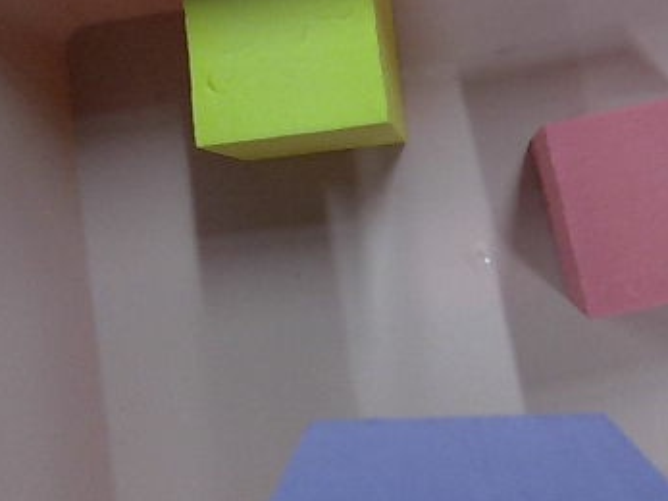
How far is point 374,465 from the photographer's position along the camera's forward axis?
4.83 inches

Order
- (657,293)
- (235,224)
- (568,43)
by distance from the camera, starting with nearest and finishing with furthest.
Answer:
(657,293), (568,43), (235,224)

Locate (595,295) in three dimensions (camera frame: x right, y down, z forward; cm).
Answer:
(7.9, 1.4, 26.7)

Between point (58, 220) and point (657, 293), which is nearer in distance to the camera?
point (657, 293)

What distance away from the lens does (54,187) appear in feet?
1.123

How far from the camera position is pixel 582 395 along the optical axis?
328 mm

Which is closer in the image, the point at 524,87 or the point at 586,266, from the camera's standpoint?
the point at 586,266

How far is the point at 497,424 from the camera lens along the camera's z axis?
13.8cm

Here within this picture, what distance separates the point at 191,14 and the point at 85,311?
0.129 m

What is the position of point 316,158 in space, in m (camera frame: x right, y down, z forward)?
(-0.007, -0.035, 0.339)

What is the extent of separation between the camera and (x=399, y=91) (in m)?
0.317

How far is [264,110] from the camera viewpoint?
0.282 m

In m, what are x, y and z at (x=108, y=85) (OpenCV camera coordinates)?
(-0.088, -0.065, 0.352)

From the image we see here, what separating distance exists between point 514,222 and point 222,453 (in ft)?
0.464

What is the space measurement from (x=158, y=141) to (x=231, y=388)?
9.9 centimetres

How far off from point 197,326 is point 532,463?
243 millimetres

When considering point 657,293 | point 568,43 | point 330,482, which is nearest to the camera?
point 330,482

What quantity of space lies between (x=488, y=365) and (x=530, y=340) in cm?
1.8

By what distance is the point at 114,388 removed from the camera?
0.357 m

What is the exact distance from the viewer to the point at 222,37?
0.931ft

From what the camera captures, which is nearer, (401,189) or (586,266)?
(586,266)

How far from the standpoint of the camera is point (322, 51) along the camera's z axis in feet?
0.913

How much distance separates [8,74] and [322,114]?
0.399 ft
